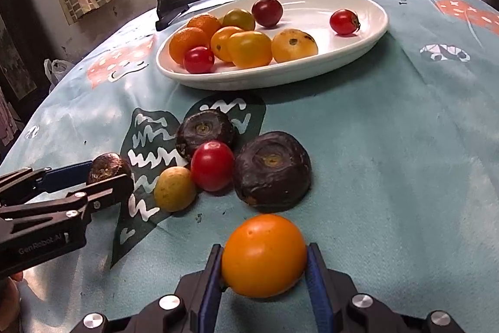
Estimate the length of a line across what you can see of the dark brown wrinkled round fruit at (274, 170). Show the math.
Real size ≈ 4.2 cm
Opposite edges: (233, 170), (310, 170)
Size in pixels = 310 − 233 = 77 px
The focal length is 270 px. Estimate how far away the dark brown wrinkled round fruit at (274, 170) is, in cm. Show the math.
Distance from the camera = focal length × real size ÷ size in pixels = 270 × 4.2 ÷ 77 = 14.7 cm
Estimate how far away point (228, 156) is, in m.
0.154
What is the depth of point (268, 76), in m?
0.182
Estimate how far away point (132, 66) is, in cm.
34.8
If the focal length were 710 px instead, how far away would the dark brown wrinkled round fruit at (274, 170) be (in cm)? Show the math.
Distance from the camera = focal length × real size ÷ size in pixels = 710 × 4.2 ÷ 77 = 38.7 cm
